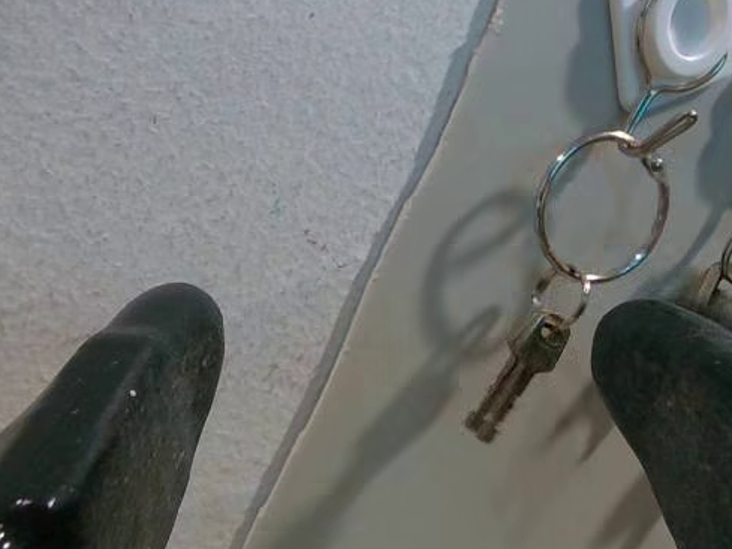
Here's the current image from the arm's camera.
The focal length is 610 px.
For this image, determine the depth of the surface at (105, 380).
Maybe 2.7 inches.
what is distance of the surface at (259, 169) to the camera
Roughly 5.9 inches from the viewpoint.
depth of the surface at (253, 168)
Its depth is about 5.8 inches.
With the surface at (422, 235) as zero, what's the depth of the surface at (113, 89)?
Estimated -1.4 inches.
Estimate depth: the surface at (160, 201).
Somewhere near 5.7 inches.
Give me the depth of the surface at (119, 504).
Somewhere near 2.5 inches.
